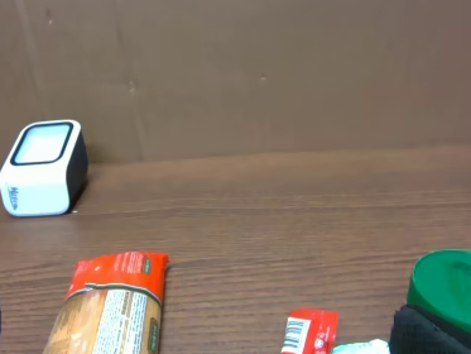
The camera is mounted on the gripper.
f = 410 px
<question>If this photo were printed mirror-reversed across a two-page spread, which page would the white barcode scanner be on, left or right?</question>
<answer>right</answer>
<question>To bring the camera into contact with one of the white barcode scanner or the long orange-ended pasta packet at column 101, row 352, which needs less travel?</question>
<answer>the long orange-ended pasta packet</answer>
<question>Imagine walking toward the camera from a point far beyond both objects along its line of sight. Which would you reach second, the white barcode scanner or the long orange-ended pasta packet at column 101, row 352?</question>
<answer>the long orange-ended pasta packet</answer>
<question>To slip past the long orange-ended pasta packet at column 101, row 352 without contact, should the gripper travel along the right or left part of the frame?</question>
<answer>right</answer>
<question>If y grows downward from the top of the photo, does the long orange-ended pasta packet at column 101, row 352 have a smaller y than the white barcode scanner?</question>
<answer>no</answer>
